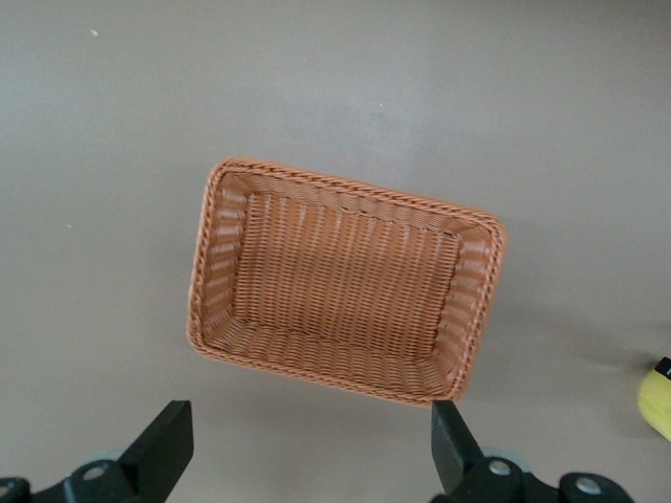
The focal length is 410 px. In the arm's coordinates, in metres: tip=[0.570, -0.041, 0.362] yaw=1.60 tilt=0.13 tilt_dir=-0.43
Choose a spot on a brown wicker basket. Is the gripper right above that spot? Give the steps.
Brown wicker basket: pixel (210, 261)
Spot straight below the gripper: (347, 247)
Error right in the picture: about -0.159 m
Error up in the picture: about -0.006 m
Picture right, in the arm's axes = (cos(yaw), sin(yaw)) = (cos(1.60), sin(1.60)) = (-0.029, 1.000)
Picture up, in the arm's axes = (-sin(yaw), cos(yaw)) = (-1.000, -0.029)
Move = error right * picture right + error up * picture up = -0.159 * (-0.029, 1.000) + (-0.006) * (-1.000, -0.029) = (0.011, -0.159) m
Target = tip + move = (0.570, -0.041) + (0.011, -0.159) = (0.581, -0.200) m
Length of the move = sqrt(0.011^2 + (-0.159)^2) = 0.159 m
Lined up (within 0.02 m)? 0.159 >= 0.02, so no
